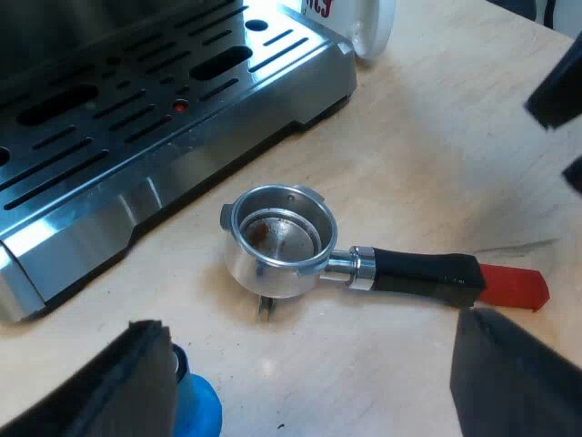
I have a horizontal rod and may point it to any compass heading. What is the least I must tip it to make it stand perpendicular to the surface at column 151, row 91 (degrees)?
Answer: 88 deg.
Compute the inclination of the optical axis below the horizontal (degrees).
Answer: 48 deg.
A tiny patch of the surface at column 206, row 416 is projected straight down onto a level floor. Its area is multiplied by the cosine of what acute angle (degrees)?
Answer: 43 deg.
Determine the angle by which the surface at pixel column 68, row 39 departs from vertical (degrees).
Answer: 1 deg.
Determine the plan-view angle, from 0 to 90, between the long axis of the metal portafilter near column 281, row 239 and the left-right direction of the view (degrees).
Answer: 4 deg.
